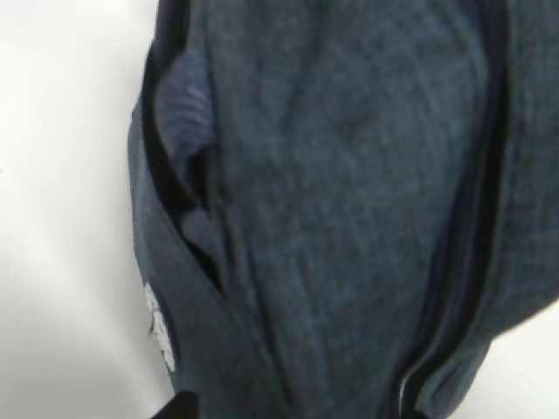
Nearer to camera: pixel (1, 352), or pixel (13, 23)? Tell me briefly.
That would be pixel (1, 352).
Is the distance from the camera to pixel (507, 348) smaller than the distance from the camera to pixel (26, 396)? Return a boolean.
false
Using depth, how far is pixel (1, 352) from pixel (26, 396)? Tell me briefly.
I'd say 31 mm.
Distance of pixel (18, 297) from the lens? Tell me briefly.
Roughly 254 mm from the viewpoint.
Give the depth of pixel (544, 355) relative to the camera. Tell me briefly.
About 272 mm.
is pixel (540, 345) further away than 600 mm from cam
Return a boolean.
false
